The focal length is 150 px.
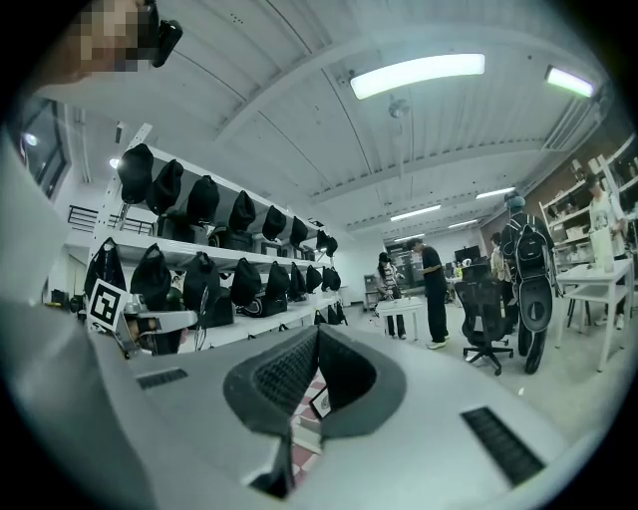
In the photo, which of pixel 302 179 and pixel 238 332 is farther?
pixel 302 179

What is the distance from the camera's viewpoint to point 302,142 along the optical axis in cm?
161.2

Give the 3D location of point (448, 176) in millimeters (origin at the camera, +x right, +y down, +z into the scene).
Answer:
(2615, -1530, 2275)

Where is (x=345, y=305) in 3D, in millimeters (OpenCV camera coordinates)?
(929, 1814, 4950)

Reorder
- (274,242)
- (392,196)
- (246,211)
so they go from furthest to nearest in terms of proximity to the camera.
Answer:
1. (392,196)
2. (274,242)
3. (246,211)

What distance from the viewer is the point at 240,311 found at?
1064mm

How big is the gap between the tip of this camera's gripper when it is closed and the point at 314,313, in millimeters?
1272

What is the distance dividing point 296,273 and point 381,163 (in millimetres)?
2161

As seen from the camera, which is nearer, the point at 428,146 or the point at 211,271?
the point at 211,271

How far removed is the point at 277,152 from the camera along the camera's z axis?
1704 millimetres

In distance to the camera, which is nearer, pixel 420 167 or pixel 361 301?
pixel 420 167

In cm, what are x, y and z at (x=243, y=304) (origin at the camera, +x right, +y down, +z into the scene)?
(-39.4, 27.4, 72.3)

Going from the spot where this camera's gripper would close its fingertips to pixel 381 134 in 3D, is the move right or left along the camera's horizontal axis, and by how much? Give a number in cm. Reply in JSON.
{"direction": "right", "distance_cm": 80.3}

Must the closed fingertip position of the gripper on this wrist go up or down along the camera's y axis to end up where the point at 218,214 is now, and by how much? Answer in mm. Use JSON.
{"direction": "up", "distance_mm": 347}

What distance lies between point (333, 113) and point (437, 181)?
261.6cm

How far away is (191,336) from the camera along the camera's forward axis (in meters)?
0.521

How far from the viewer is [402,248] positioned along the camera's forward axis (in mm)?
5128

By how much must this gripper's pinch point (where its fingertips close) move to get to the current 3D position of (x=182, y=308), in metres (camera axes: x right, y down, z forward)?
(-0.695, 0.237, 0.490)

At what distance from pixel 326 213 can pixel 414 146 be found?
2306 millimetres

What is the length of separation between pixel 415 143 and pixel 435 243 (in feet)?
13.942

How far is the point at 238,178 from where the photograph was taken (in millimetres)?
1968

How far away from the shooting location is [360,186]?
2374 millimetres

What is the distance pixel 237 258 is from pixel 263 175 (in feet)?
5.898

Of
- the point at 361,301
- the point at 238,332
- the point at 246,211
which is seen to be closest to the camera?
the point at 238,332

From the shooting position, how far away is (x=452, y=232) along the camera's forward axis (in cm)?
436.5

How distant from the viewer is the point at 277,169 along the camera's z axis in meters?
2.016

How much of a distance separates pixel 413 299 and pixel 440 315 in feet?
1.579
